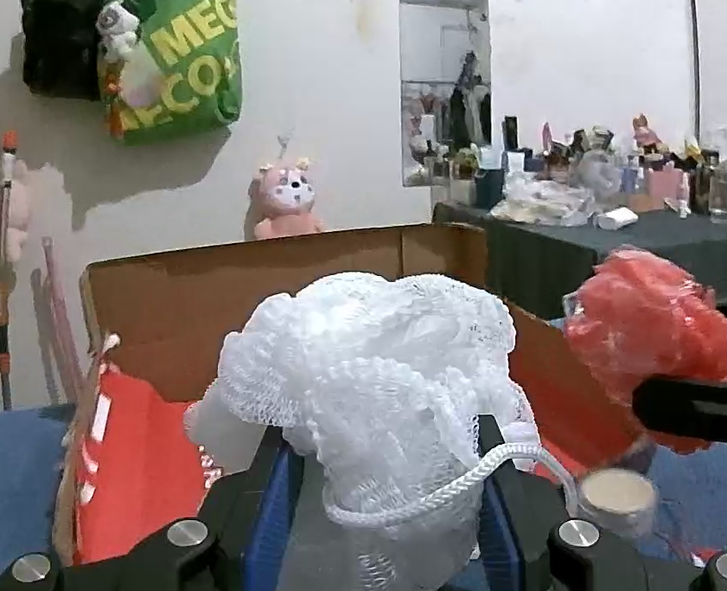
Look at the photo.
(1) Measure the straight-line distance from the spot at (76, 368) to the spot at (131, 568).
[A] 2.12 m
[B] 1.41 m
Solution: B
(2) What's the depth to the spot at (469, 350)?
[A] 0.10 m
[B] 0.22 m
[C] 0.05 m
Solution: A
(3) Please tell me the depth of the spot at (131, 568) as seen from the camera.
[A] 0.06 m
[B] 0.03 m
[C] 0.24 m
[D] 0.12 m
Solution: A
(4) Depth order question: does the spot at (555, 231) come after the spot at (660, 217) going away from the camera?
[A] No
[B] Yes
Solution: A
(5) Distance from camera: which is greater, the spot at (76, 368) or the spot at (575, 158)?
[A] the spot at (575, 158)
[B] the spot at (76, 368)
Solution: A
(6) Need depth of the spot at (222, 91) from the camera.
[A] 0.55 m
[B] 0.13 m
[C] 0.27 m
[D] 1.13 m
Solution: D
(7) how far is it the spot at (222, 91) to the spot at (469, 350)
[A] 0.26 m
[B] 1.18 m
[C] 0.56 m
[D] 0.12 m
Solution: B
